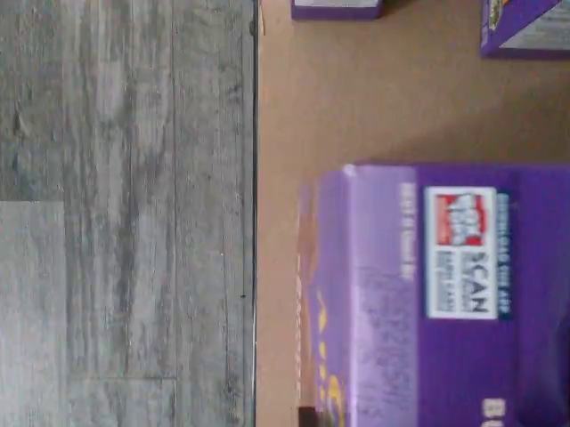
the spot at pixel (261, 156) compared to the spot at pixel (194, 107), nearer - The spot at pixel (261, 156)
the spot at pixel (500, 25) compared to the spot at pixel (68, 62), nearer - The spot at pixel (500, 25)
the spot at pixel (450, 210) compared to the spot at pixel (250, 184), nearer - The spot at pixel (450, 210)
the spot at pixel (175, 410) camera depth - 382 millimeters
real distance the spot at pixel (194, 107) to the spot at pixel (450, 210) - 297 millimeters
